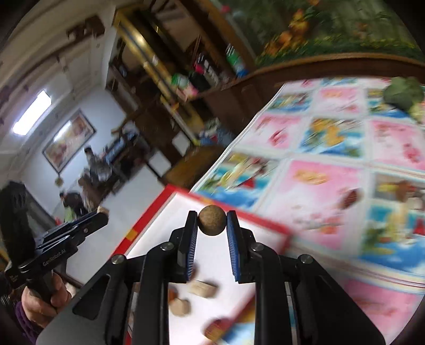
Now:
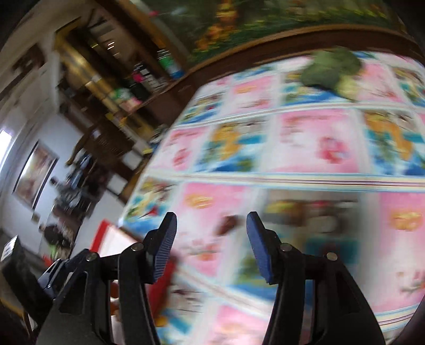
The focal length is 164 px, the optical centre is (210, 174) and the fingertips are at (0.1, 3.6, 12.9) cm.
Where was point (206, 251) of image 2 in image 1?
[328, 224]
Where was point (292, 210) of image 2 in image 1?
[396, 191]
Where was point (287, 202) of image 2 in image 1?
[392, 185]
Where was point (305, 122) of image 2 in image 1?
[390, 130]
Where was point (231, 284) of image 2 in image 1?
[358, 256]
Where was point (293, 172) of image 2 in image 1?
[391, 164]
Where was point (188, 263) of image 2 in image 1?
[305, 238]
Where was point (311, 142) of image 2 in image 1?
[398, 145]
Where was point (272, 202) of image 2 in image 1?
[380, 183]
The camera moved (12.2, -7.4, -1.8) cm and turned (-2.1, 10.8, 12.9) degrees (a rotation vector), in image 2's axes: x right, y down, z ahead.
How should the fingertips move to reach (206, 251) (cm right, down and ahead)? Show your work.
In image 1: (328, 224)
Lens distortion: too large to triangulate
Estimated depth: about 19.4 cm
Right of the camera: about -0.5 cm
Down from the camera: about 9.9 cm
From the fingertips = (right, down, depth) - fingertips = (-0.5, 9.9, 19.4) - (0.1, 3.6, 12.9) = (-0.6, 6.3, 6.5) cm
Between the fingers? no
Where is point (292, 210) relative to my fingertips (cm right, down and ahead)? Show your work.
In image 1: (396, 191)
Lens distortion: too large to triangulate
Estimated depth: about 16.3 cm
Right of the camera: about 9.0 cm
Down from the camera: about 3.9 cm
From the fingertips = (right, down, depth) - fingertips = (9.0, 3.9, 16.3) - (0.1, 3.6, 12.9) = (8.9, 0.3, 3.4) cm
Between the fingers? no
